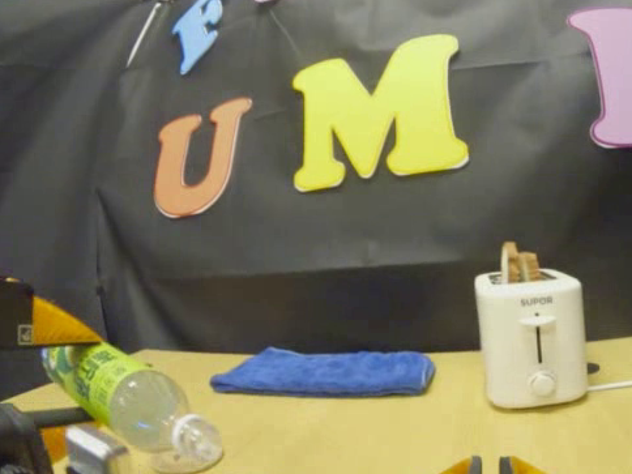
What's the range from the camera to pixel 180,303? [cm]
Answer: roughly 101.1 cm
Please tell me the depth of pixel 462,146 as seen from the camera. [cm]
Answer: roughly 67.9 cm
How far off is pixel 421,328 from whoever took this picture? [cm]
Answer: roughly 71.8 cm
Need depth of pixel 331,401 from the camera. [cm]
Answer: roughly 54.7 cm
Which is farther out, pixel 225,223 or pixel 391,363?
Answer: pixel 225,223
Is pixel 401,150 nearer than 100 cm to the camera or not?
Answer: yes
